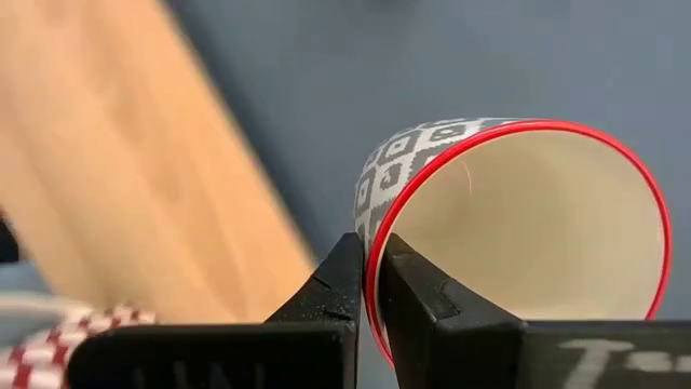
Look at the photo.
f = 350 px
- the red-rimmed patterned mug located at (507, 216) depth estimate (m): 0.129
- the spot at pixel (70, 79) depth from viewpoint (m): 0.246
- the spot at pixel (546, 111) or the spot at pixel (636, 186) in front: spot at pixel (636, 186)
- the spot at pixel (387, 81) behind the spot at pixel (189, 346) (depth) (m): 0.221
- est. distance the spot at pixel (387, 81) to the red-rimmed patterned mug located at (507, 216) (m): 0.157
- the spot at pixel (642, 133) z-depth (m): 0.221
- the spot at pixel (485, 24) distance to camera (m): 0.233
- measured distance the spot at pixel (70, 79) to the spot at pixel (636, 186) (m): 0.326
